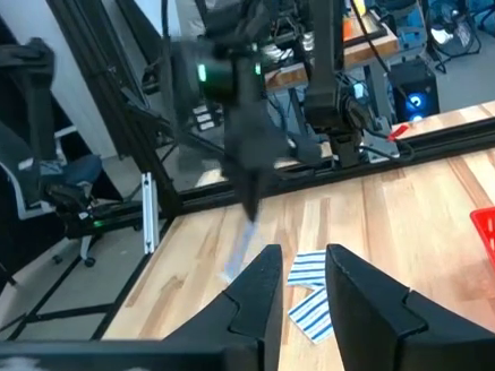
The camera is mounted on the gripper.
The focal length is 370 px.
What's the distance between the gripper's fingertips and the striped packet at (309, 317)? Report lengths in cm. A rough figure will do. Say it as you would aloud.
thirty-four centimetres
